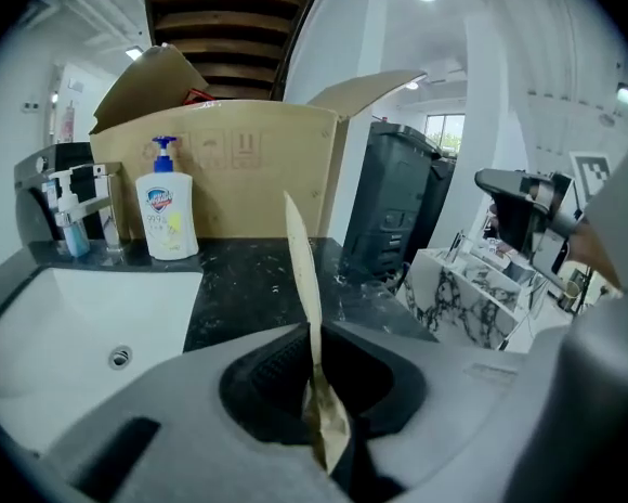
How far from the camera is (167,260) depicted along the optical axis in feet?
0.736

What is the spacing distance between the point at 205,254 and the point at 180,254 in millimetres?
45

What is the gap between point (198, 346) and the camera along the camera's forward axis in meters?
0.131

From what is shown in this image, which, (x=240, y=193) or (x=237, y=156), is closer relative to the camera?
(x=237, y=156)

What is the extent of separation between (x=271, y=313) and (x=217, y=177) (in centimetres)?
24.9

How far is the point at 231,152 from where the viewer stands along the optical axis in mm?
232

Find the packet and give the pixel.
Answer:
(300, 269)

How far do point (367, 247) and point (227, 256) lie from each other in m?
0.783

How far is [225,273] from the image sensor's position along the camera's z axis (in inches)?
9.24

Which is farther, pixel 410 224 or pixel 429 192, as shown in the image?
pixel 429 192

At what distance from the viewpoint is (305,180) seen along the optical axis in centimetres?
30.7

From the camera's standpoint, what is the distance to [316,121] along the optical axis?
240mm

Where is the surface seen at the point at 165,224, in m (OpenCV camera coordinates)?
(-0.228, -0.039, 0.197)

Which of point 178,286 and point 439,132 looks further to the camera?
point 439,132

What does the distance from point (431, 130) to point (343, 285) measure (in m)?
7.219

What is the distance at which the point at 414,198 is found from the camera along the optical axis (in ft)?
2.862

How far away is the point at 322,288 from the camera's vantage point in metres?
0.245

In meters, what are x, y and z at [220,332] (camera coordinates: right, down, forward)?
(-0.099, 0.087, 0.151)
